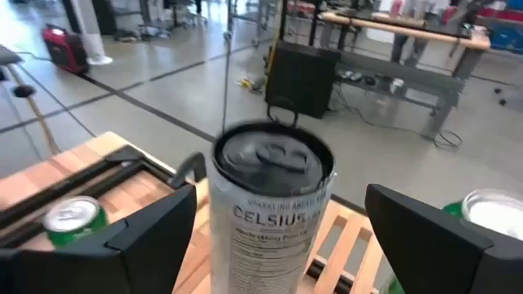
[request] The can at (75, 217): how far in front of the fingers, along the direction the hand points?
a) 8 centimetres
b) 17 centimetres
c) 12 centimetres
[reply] b)
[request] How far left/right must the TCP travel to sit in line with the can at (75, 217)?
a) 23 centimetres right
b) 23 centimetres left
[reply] b)
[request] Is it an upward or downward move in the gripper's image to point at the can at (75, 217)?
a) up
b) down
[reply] b)
